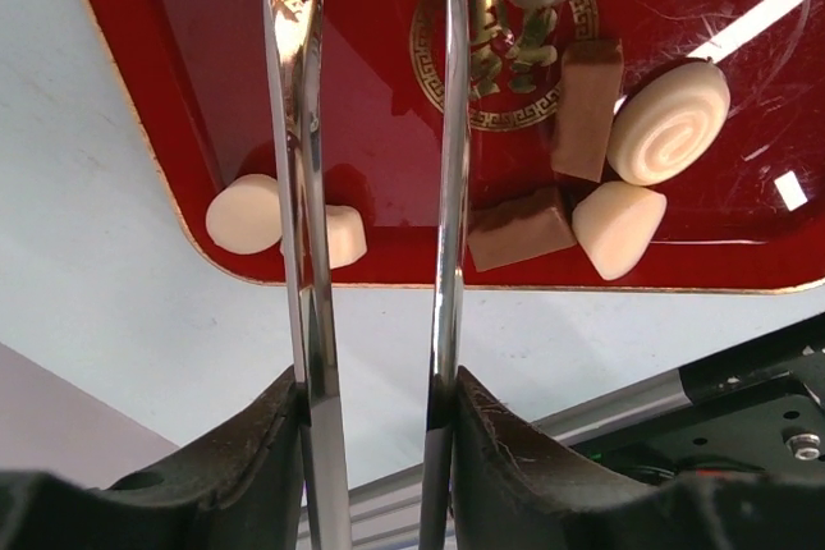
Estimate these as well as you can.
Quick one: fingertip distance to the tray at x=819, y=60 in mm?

The gap is 153mm.

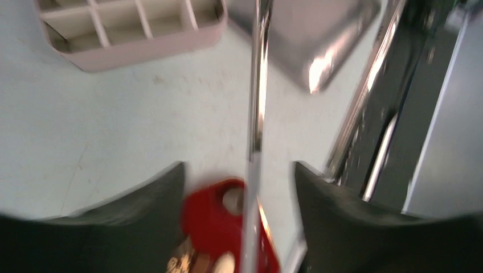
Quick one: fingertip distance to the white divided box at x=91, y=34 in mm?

The gap is 249mm.

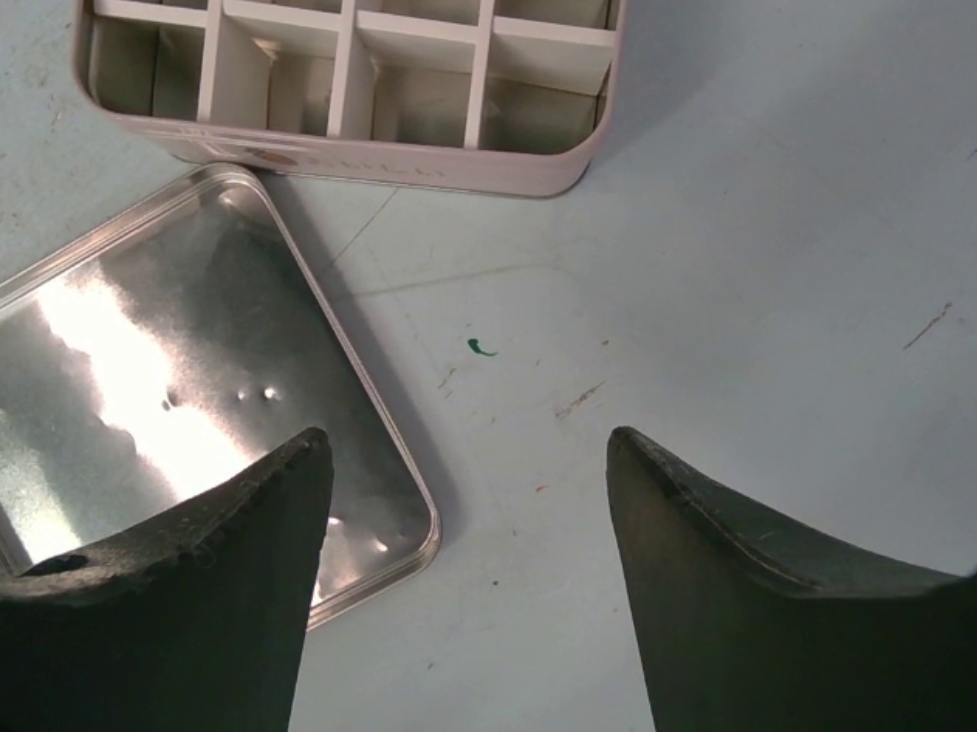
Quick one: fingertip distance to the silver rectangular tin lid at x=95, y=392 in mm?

The gap is 209mm.

